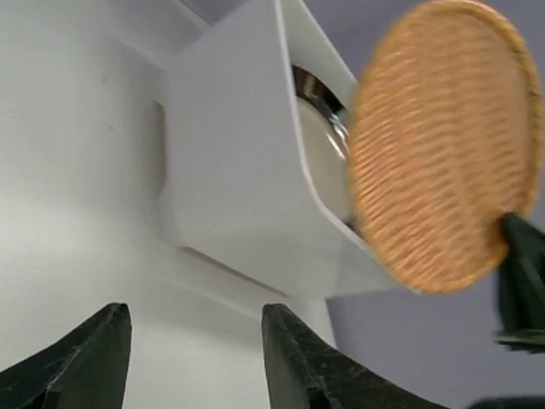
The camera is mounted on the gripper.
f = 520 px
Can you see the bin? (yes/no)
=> yes
